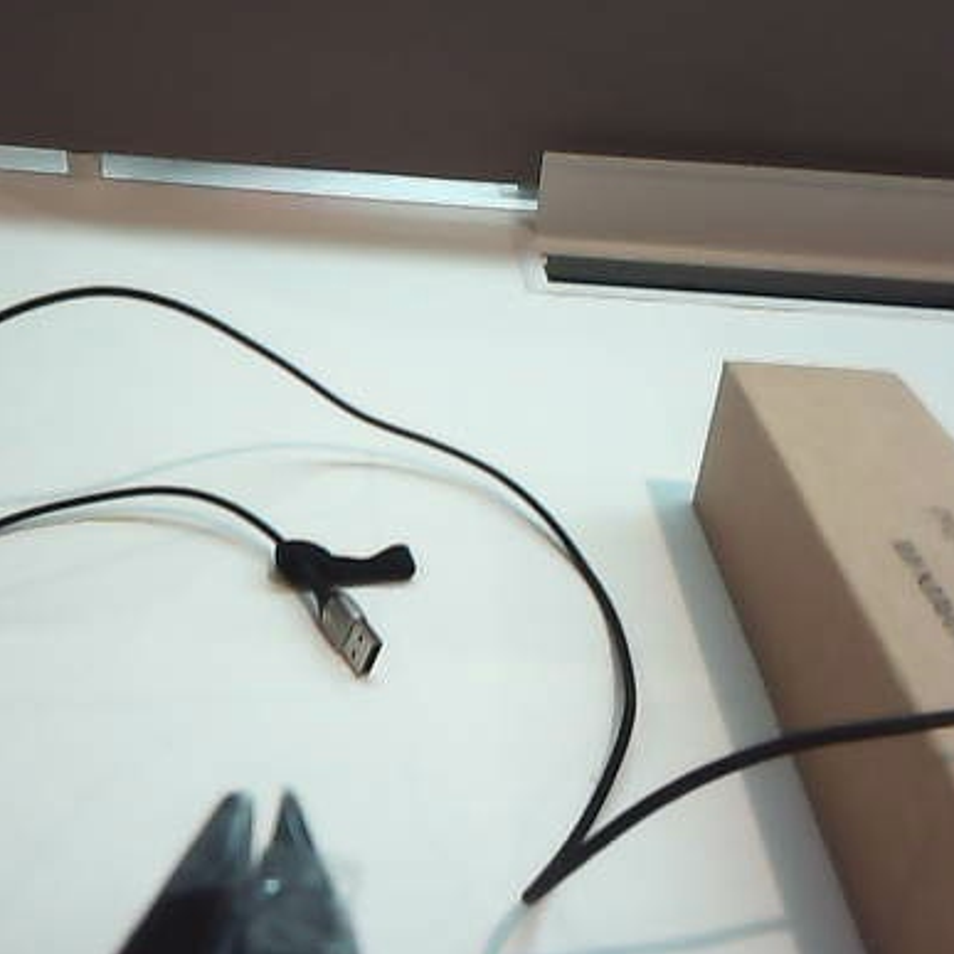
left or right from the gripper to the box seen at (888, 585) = right
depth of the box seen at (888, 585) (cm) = 30.7
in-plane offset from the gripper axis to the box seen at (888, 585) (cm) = right 14.9 / down 11.6
